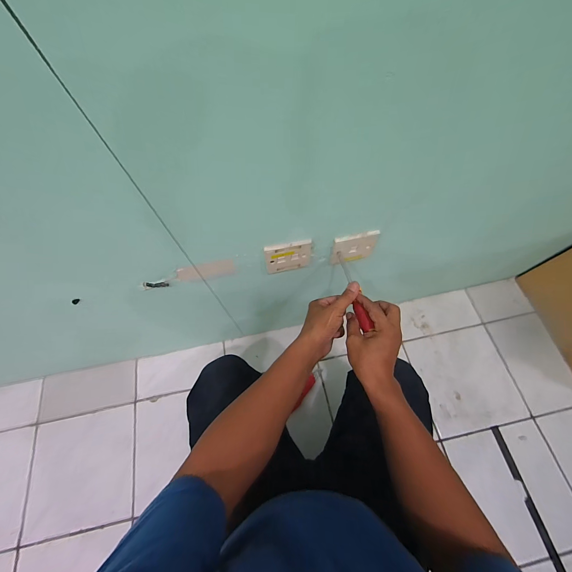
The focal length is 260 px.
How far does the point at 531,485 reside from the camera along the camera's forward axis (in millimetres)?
750

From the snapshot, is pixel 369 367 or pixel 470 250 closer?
pixel 369 367

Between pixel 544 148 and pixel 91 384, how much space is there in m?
1.571

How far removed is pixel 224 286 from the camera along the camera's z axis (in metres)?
0.575

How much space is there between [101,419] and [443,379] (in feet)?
3.790

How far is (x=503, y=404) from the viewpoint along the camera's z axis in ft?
2.752

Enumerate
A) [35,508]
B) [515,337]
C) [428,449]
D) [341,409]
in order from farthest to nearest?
[515,337] > [35,508] > [341,409] > [428,449]

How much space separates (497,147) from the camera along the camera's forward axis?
32.50 inches

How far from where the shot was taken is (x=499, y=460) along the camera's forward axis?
2.529 ft

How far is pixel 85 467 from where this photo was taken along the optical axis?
82.2 cm

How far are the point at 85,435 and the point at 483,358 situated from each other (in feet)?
4.437

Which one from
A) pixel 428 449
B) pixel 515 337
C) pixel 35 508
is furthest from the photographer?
pixel 515 337

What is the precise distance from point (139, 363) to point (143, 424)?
19.6 centimetres

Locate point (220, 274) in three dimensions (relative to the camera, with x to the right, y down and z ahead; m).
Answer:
(-0.130, -0.023, 0.525)

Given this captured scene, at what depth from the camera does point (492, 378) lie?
2.868ft

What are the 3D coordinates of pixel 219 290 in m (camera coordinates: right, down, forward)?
(-0.145, 0.010, 0.578)

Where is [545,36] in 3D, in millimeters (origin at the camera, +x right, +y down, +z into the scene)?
(660, -634, 667)

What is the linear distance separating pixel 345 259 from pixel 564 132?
2.298 ft

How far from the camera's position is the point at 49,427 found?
0.852m

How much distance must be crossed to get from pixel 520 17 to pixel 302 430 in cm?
128.2

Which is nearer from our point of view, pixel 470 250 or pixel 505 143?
pixel 505 143

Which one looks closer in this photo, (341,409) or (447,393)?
(341,409)

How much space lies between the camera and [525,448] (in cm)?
78.3
